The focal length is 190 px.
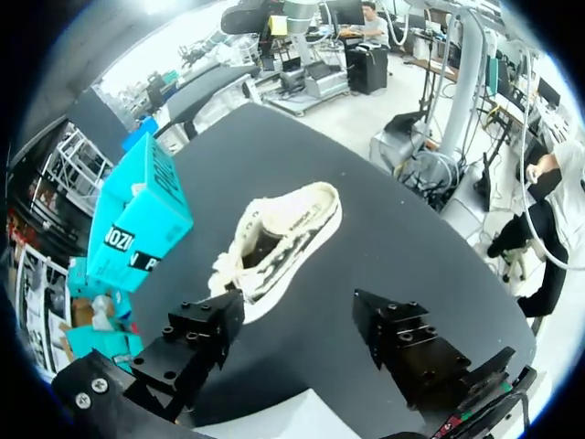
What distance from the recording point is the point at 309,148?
0.417m

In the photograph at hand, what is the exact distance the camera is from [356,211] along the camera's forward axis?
319 mm

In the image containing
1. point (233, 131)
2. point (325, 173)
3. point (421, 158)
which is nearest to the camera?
point (325, 173)

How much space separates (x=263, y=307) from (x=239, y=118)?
0.603 metres

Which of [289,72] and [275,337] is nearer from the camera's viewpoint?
[275,337]

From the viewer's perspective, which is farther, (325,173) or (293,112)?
(293,112)

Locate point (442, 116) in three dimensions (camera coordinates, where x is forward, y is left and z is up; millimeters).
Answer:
(1348, -1502, 1132)

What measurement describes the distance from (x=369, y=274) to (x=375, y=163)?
3.387 ft

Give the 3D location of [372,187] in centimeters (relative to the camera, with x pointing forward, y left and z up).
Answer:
(33.4, -13.6, 7.1)

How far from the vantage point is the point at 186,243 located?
37.6 cm

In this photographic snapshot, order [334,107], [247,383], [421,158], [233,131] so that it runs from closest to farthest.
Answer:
1. [247,383]
2. [233,131]
3. [421,158]
4. [334,107]

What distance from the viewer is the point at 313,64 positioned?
144.1 centimetres

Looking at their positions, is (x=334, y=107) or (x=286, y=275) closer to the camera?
(x=286, y=275)

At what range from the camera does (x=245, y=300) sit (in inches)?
9.29

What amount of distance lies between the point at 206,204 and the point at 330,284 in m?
0.327

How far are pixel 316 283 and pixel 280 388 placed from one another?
18.1 centimetres

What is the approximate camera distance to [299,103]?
1.715m

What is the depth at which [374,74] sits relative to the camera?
154.2 cm

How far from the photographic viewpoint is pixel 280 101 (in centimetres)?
184.3

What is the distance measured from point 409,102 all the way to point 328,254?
2246 mm

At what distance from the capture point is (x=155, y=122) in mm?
939

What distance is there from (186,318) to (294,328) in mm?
228

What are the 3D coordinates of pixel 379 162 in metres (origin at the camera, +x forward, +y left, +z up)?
(1.069, -0.498, 0.386)
